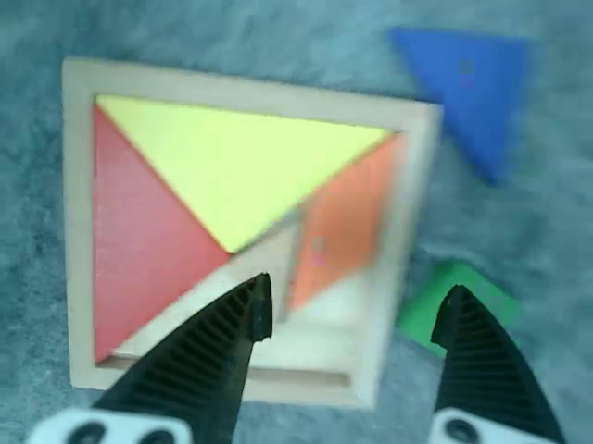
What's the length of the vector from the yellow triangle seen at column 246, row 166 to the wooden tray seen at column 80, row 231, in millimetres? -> 68 mm
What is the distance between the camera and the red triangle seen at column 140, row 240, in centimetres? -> 16.2 cm
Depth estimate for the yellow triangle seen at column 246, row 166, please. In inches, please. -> 6.2 in
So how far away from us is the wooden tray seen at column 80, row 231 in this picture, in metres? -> 0.162 m
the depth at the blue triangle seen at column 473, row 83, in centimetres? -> 15.2 cm
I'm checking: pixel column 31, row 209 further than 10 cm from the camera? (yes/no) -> yes
